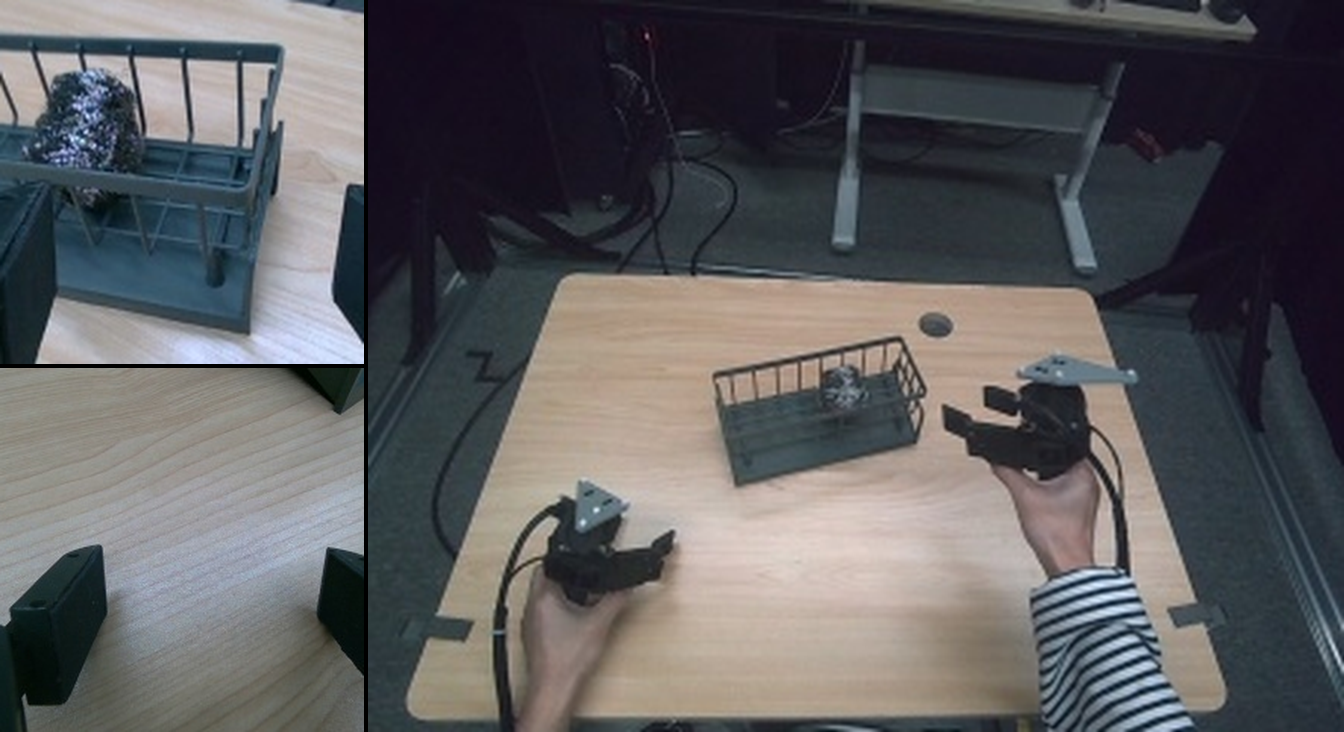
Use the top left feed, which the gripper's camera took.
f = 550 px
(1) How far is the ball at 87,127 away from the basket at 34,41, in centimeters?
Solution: The distance is about 7.5 centimeters.
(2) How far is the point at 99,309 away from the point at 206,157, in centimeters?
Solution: The distance is about 9.8 centimeters.
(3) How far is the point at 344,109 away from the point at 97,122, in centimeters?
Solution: The distance is about 19.8 centimeters.
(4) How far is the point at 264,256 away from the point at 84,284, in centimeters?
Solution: The distance is about 9.7 centimeters.
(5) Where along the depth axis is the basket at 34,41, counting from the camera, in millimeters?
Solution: The basket at 34,41 sits about 280 millimeters away.
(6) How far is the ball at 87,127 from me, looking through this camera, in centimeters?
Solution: Depth: 23.6 centimeters.
